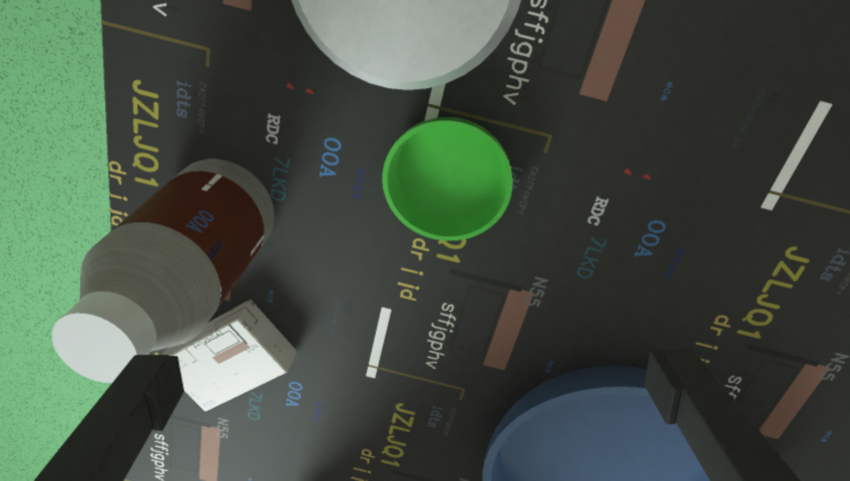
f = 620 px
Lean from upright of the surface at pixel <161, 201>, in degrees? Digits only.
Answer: 0
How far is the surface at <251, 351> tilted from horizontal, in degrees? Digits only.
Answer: 0
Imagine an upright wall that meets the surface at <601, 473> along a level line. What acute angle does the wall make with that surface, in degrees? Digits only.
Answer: 90
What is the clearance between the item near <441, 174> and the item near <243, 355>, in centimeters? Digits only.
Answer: 10.3
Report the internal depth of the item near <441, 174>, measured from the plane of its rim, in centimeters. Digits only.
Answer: 1.1
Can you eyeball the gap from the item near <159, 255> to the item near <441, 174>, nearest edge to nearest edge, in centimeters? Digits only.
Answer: 6.0
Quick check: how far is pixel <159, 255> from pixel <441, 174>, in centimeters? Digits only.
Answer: 12.2
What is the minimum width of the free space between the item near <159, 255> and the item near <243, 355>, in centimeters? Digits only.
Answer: 2.8
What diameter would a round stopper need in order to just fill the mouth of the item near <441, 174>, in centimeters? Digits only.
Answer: 5.2
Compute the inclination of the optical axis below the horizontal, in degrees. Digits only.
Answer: 60
